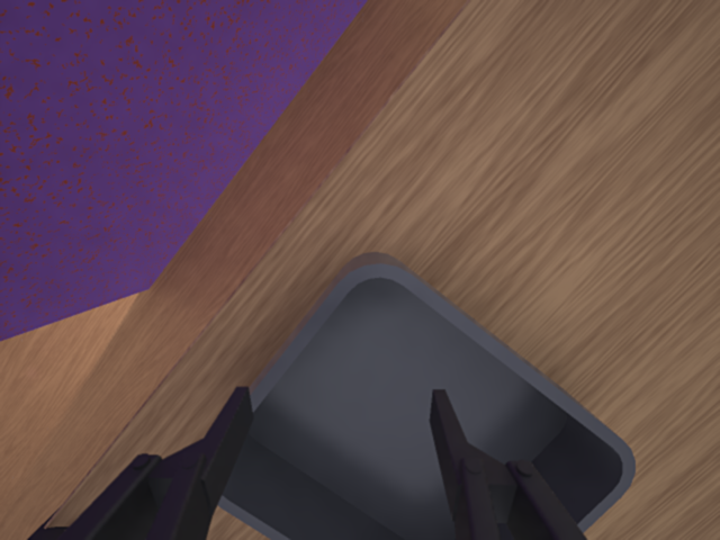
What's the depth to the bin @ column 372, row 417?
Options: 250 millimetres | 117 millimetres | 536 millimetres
250 millimetres
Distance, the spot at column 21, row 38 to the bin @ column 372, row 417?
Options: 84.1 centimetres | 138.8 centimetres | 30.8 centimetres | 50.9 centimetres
50.9 centimetres
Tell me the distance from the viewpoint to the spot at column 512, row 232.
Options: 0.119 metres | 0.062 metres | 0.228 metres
0.228 metres
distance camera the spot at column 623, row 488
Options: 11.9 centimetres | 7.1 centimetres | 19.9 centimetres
19.9 centimetres
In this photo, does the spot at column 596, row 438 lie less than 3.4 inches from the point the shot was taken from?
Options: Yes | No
No
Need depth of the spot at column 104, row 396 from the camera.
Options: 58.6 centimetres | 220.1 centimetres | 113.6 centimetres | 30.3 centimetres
113.6 centimetres
